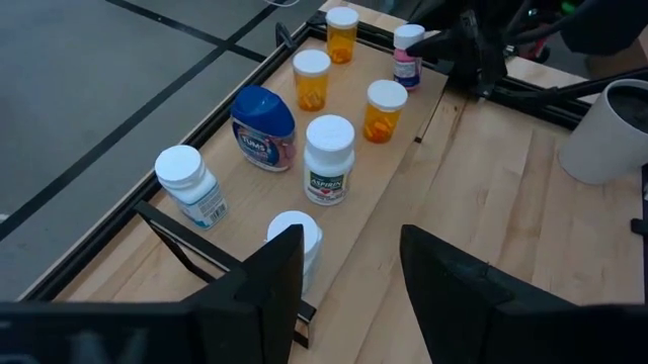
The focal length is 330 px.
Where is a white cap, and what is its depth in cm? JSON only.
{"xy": [386, 92], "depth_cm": 36.5}
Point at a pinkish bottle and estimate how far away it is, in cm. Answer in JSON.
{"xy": [410, 31], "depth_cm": 41.0}
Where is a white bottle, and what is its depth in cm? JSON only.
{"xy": [185, 177], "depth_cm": 27.6}
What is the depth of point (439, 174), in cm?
57.5
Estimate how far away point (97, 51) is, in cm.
198.8
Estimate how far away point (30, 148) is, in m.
1.567
